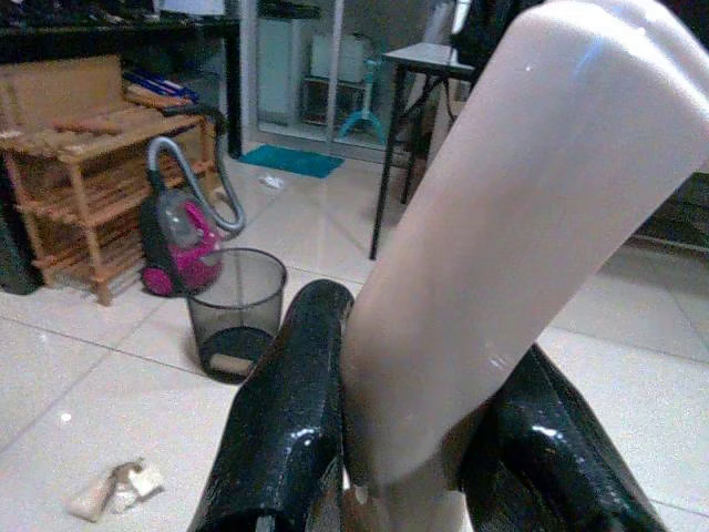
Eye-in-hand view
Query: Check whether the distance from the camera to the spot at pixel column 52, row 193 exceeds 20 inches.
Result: yes
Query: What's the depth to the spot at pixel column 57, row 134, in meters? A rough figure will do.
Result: 1.11 meters
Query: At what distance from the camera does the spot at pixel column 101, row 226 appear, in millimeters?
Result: 1292 millimeters
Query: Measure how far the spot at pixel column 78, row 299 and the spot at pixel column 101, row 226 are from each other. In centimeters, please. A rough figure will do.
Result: 22 centimeters
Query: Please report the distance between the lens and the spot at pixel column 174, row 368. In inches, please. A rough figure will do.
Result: 42 inches
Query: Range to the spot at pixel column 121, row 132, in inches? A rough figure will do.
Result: 45 inches
